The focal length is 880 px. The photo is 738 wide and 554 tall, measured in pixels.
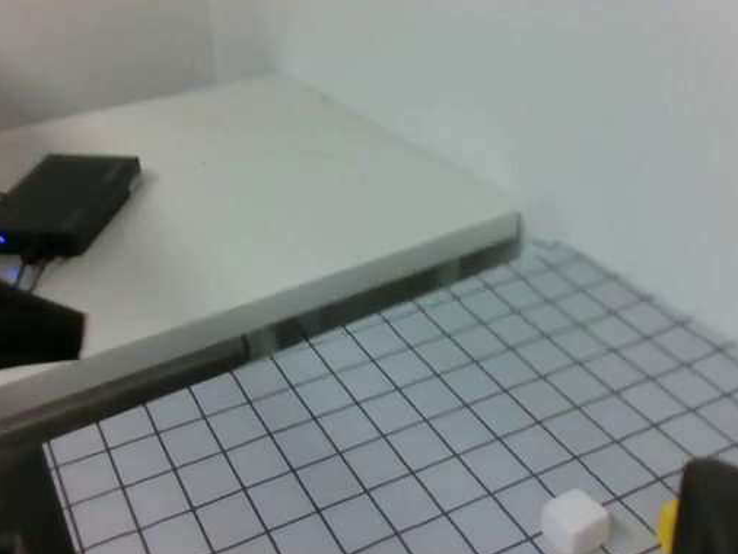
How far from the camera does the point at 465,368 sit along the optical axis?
0.789m

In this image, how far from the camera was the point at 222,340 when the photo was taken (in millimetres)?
887

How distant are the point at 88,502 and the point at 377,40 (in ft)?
2.349

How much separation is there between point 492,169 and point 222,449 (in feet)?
1.629

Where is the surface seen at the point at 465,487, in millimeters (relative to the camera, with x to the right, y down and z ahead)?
(73, 160, 666)

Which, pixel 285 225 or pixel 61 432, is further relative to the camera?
pixel 285 225

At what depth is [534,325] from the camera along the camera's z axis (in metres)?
0.838

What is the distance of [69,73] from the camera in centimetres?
143.4

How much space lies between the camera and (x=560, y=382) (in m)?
0.767

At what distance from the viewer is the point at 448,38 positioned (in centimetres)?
102.6

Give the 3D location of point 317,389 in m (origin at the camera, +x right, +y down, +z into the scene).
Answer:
(-0.046, 0.100, 0.775)

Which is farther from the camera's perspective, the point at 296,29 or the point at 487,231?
the point at 296,29

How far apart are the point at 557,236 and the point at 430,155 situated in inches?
9.45

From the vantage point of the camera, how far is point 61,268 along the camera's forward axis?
0.961 meters

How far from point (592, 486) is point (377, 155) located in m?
0.616

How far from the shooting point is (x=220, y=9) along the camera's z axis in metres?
1.513

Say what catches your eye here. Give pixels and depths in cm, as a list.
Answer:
- black box [64, 201]: 102.5 cm

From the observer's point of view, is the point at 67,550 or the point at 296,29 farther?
the point at 296,29
